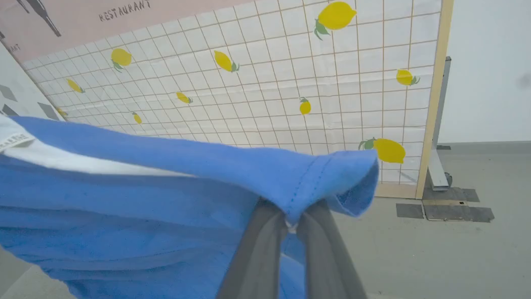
**Say the depth of the spot at pixel (494, 166).**
0.707 metres

**Estimate how far from the lens the floor seen at (516, 256) is.**
0.531 metres

**How far does the camera sit from the spot at pixel (510, 218)?**
0.597 metres

**From the camera, how far is the spot at pixel (72, 15)?**
0.665 metres

**Of the two, the spot at pixel (455, 71) and the spot at pixel (117, 122), which one is farther back?**
the spot at pixel (117, 122)

**What is the depth value of the spot at pixel (329, 146)?**
0.687 metres

